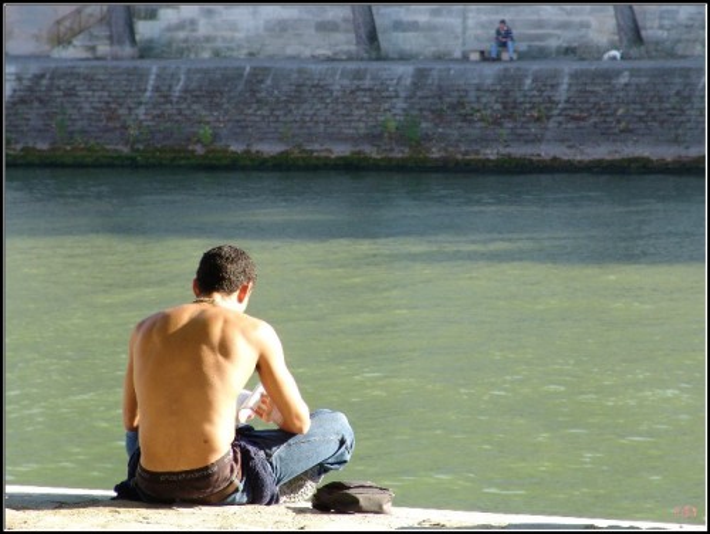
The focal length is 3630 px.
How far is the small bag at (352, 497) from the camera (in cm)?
1081.2
